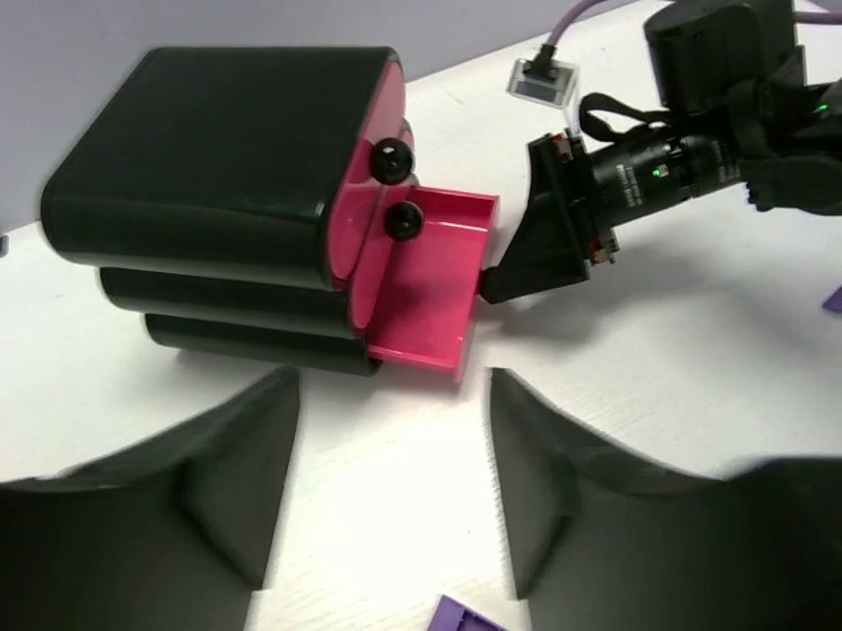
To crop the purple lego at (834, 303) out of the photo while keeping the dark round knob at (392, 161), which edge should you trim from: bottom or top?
bottom
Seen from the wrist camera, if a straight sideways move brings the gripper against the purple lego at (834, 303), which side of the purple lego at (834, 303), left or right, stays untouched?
right
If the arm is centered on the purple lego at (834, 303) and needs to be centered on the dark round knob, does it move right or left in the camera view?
left
